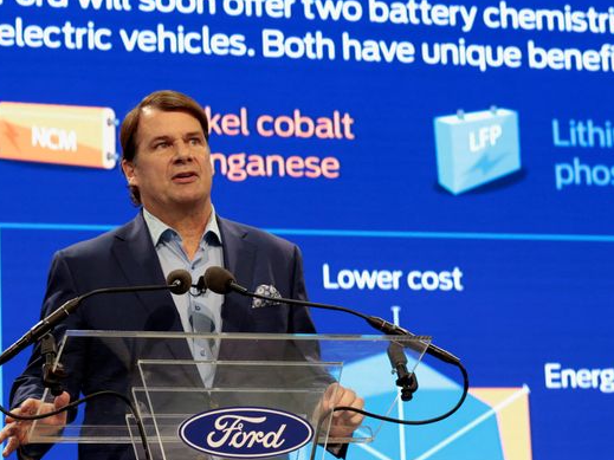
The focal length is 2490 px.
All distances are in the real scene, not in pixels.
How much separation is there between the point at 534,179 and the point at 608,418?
2.46 ft

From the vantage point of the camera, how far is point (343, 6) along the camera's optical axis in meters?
7.29

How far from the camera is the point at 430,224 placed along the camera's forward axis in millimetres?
7143

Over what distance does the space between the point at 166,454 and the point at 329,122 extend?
357cm

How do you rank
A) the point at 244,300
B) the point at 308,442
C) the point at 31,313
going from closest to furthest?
the point at 308,442, the point at 244,300, the point at 31,313

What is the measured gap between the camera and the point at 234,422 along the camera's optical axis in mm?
3606

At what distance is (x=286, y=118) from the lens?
23.2 feet

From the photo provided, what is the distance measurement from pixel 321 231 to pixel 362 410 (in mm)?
3171

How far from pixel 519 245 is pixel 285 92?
0.83 metres

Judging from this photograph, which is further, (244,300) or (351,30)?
(351,30)

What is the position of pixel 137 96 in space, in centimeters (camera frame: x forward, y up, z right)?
(682, 37, -46)

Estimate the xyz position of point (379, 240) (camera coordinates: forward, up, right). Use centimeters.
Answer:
(703, -3, 20)

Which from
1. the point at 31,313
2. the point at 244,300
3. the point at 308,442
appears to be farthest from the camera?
the point at 31,313

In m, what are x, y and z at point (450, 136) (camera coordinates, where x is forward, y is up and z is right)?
(7.29, 0.27, 0.42)

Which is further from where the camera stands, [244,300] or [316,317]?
[316,317]

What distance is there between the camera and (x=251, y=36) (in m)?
7.13

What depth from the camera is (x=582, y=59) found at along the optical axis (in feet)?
24.9

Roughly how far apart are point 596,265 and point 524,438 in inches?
26.1

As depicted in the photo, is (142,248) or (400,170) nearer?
(142,248)

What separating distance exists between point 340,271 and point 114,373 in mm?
3253

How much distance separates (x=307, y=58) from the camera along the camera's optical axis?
23.6 ft

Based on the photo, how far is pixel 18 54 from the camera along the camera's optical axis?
22.0 feet

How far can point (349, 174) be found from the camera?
7107 mm
